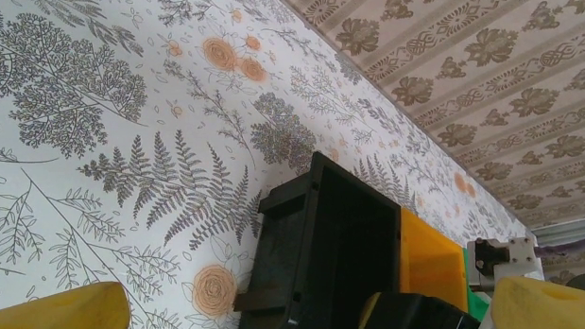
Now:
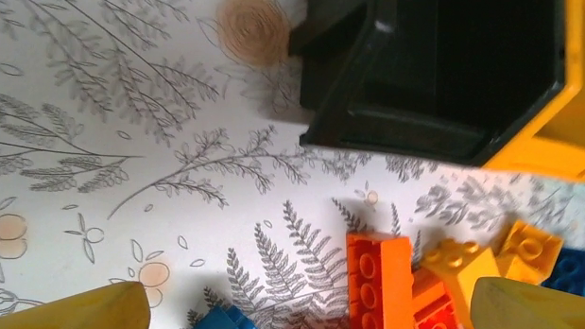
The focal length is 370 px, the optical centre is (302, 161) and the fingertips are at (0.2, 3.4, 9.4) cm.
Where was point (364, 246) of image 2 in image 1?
out of view
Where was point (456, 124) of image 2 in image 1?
out of view
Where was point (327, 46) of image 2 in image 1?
[260, 315]
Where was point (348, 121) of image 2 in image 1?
out of view
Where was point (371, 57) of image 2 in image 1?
out of view
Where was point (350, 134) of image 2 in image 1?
out of view
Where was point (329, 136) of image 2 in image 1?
out of view
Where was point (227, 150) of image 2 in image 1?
out of view
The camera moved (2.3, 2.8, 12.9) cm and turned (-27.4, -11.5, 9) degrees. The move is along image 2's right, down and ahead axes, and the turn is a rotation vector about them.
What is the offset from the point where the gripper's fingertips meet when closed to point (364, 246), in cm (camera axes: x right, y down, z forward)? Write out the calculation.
Same point in image 1: out of view, so can't triangulate
Depth by eye ~ 20.0 cm
Right of the camera = (x - centre x) * depth / focal length = (364 - 302) * 20.0 / 370 = 3.4 cm
Down from the camera = (y - centre y) * depth / focal length = (246 - 161) * 20.0 / 370 = 4.6 cm
Offset = (right, down, depth) - fingertips = (3.4, 4.6, 20.0) - (0.2, 3.4, 9.4) = (3.2, 1.2, 10.6) cm
Between the fingers? no
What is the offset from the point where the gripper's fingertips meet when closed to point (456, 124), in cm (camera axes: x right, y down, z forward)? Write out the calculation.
Same point in image 1: out of view, so can't triangulate
Depth by eye ~ 19.4 cm
Right of the camera = (x - centre x) * depth / focal length = (456 - 302) * 19.4 / 370 = 8.1 cm
Down from the camera = (y - centre y) * depth / focal length = (124 - 161) * 19.4 / 370 = -1.9 cm
Offset = (right, down, depth) - fingertips = (8.1, -1.9, 19.4) - (0.2, 3.4, 9.4) = (7.9, -5.3, 10.0) cm
Between the fingers? no
